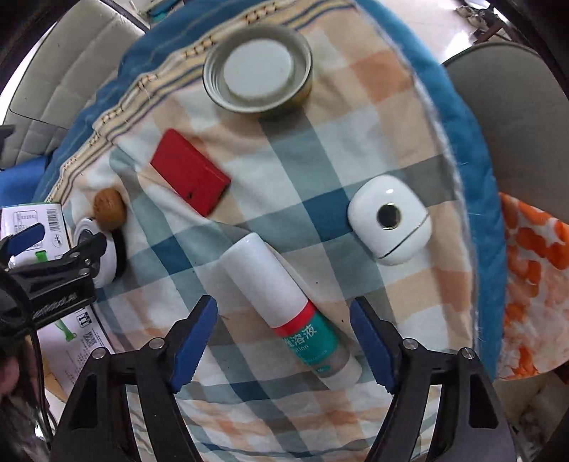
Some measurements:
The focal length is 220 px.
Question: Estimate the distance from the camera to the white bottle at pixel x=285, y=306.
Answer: 5.4 inches

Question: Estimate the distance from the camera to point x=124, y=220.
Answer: 6.5 inches

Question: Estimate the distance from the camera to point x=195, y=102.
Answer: 4.7 inches

